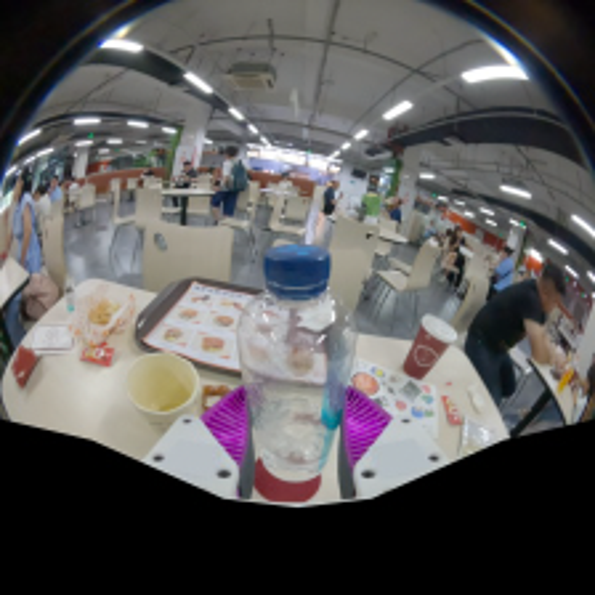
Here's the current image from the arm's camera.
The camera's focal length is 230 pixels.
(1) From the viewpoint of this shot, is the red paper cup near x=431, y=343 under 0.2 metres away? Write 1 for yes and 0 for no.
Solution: 0
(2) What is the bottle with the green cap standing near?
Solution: The bottle's cap is blue, not green, and it is near a dark-edged tray.
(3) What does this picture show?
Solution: A gripper holds a clear plastic bottle over a pale table with a tray, cups and food wrappers, in a busy eating area with people and chairs in the background.
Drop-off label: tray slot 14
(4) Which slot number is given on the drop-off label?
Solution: Slot 14
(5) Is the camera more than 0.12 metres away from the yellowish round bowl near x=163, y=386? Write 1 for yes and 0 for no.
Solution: 1
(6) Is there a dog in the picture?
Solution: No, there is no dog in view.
